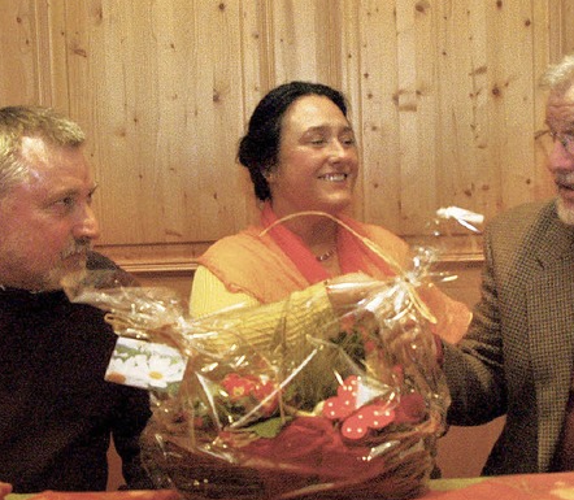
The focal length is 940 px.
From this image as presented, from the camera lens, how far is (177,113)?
3.54m

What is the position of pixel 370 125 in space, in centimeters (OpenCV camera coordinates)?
(31, -46, 350)

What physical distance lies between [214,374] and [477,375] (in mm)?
931

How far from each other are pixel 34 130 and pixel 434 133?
188 centimetres

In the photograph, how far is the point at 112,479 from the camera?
11.3ft

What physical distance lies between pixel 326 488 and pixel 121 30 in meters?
2.65

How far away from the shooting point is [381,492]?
1.27 m

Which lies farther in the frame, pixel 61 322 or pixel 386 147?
pixel 386 147

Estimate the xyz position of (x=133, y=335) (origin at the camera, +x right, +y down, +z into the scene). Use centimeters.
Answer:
(-21, 12, 128)

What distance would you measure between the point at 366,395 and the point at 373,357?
0.23ft

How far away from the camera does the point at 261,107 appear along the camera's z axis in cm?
272

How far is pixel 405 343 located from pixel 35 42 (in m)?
2.68

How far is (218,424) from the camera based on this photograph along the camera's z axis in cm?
119

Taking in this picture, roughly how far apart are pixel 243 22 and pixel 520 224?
171cm

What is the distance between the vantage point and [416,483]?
4.26ft

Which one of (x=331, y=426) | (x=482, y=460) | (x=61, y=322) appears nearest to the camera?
(x=331, y=426)

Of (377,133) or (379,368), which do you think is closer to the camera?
(379,368)

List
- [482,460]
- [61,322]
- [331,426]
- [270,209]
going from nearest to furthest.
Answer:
[331,426] < [61,322] < [270,209] < [482,460]

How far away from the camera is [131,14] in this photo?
354cm

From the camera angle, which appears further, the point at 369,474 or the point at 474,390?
the point at 474,390

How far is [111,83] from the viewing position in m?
3.56

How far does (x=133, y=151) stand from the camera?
11.7 feet

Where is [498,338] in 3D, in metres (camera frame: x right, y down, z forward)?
(0.47, 0.19, 2.06)
